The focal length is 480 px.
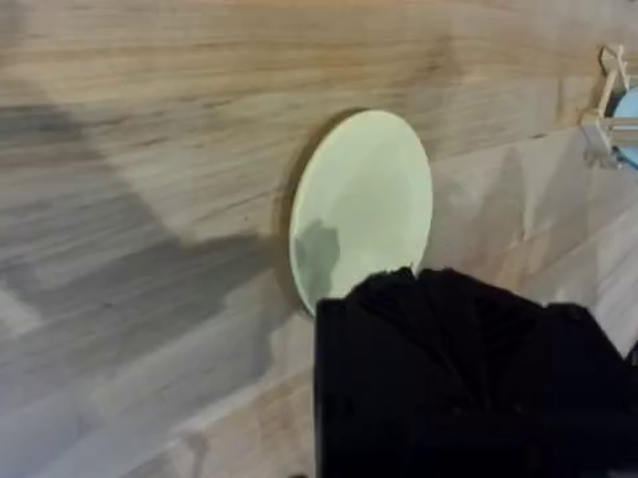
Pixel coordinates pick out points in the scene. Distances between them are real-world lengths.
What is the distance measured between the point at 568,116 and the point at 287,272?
361 millimetres

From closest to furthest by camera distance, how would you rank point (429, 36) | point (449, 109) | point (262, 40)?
point (262, 40)
point (429, 36)
point (449, 109)

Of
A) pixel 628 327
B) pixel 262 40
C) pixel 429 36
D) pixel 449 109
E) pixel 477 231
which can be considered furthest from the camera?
pixel 628 327

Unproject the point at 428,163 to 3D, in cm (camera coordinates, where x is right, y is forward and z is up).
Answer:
(6.7, 30.1, 4.6)

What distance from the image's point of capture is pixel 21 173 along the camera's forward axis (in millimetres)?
140

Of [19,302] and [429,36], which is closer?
[19,302]

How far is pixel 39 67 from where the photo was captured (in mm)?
139

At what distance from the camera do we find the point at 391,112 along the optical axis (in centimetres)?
26.3

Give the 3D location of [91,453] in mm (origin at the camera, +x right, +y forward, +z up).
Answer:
(-83, 172, -78)

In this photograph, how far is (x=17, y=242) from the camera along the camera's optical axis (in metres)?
0.14

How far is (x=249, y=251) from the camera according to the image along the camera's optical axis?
8.21 inches

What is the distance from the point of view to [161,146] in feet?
0.56

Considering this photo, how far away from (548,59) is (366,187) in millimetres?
250

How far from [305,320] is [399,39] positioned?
6.09 inches

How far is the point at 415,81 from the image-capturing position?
0.27 m

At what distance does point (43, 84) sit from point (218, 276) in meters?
0.09

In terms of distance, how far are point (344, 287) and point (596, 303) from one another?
0.55 meters

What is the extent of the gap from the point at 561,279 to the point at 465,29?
1.110ft

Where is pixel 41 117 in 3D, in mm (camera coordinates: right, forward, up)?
(-82, 142, 36)

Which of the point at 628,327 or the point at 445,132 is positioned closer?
the point at 445,132

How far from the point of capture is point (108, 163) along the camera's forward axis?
0.16 meters

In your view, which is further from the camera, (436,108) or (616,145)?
(616,145)

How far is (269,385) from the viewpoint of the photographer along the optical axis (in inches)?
9.16
